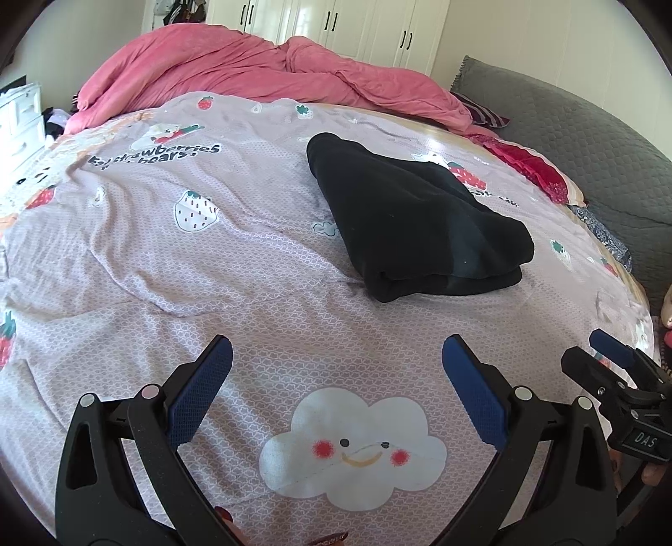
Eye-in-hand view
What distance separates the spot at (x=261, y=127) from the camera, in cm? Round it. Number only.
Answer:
43
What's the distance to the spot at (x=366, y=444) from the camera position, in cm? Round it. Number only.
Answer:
12
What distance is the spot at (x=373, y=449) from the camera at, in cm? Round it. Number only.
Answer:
11
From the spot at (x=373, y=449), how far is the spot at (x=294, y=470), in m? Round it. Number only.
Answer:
0.04
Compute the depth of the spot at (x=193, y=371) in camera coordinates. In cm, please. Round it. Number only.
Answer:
8
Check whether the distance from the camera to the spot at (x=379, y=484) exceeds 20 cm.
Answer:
Nope.
